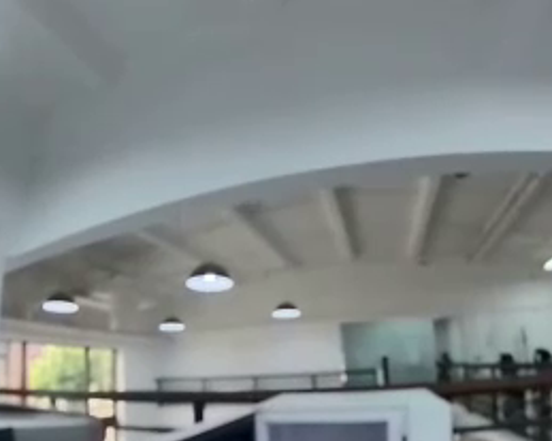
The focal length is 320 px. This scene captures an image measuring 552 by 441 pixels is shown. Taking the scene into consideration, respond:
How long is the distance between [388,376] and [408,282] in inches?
66.26

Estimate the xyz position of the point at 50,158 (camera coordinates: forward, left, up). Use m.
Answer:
(2.950, 2.173, 0.719)

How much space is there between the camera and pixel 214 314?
5777 millimetres

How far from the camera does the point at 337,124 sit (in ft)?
6.189

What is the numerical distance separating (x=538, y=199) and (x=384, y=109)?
333.7cm

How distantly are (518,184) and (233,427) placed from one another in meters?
4.549

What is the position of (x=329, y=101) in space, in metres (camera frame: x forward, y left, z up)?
(1.985, -0.307, 0.727)

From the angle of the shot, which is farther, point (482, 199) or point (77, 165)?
point (482, 199)

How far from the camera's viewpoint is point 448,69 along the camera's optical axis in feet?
6.070

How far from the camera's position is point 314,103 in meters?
2.012

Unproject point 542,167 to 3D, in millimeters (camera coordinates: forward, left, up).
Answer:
(1549, -1469, 404)

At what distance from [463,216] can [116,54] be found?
466.4 cm

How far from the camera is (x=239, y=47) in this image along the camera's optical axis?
8.066 feet

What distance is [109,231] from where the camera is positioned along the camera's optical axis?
2310 millimetres

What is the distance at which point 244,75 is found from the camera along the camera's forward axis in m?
2.326

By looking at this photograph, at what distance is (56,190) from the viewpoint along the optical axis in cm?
268.9

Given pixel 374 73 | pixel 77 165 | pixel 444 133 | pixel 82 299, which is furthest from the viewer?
pixel 82 299

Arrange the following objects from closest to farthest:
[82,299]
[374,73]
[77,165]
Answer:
[374,73] < [77,165] < [82,299]

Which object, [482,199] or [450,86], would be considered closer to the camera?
[450,86]

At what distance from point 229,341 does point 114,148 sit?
411.0 centimetres

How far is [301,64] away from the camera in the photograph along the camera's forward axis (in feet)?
7.179

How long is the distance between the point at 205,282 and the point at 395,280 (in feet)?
11.207

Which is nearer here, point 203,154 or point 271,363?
point 203,154
